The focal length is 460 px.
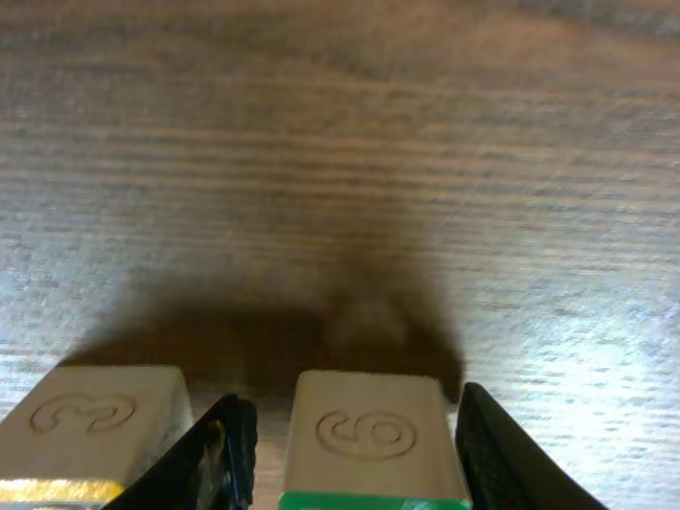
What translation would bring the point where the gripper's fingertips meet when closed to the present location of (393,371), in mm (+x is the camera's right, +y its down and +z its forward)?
(12, -9, 3)

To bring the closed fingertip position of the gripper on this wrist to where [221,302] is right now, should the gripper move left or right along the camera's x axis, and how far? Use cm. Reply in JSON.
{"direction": "left", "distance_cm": 2.3}

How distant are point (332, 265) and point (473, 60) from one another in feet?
0.144

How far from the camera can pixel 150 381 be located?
94mm

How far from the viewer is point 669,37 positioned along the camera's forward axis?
7.3cm

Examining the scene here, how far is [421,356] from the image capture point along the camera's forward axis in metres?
0.097

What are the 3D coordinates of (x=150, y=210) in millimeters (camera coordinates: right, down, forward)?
(-36, -8, 86)

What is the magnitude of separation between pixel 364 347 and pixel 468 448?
0.031 meters

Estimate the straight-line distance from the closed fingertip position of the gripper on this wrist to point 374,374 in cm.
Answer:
1.2

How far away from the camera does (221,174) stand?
0.083 m

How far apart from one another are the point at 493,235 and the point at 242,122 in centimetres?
5.0

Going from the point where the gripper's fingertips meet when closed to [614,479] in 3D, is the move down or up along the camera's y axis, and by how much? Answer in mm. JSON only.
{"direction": "down", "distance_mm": 20}

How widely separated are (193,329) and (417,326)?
46 millimetres

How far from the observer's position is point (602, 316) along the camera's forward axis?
0.092m

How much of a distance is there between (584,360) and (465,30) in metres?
0.070

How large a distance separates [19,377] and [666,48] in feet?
0.464

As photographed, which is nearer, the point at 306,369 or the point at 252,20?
the point at 252,20

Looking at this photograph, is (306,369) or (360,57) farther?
(306,369)

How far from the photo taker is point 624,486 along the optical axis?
0.109 meters

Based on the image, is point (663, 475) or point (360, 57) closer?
point (360, 57)

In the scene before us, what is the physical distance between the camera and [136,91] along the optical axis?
78 mm

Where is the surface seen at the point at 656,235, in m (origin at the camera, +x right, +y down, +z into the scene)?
(0.059, -0.004, 0.086)

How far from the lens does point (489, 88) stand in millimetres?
77

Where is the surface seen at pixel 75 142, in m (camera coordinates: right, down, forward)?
(-0.047, -0.020, 0.082)

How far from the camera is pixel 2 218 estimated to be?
0.287ft
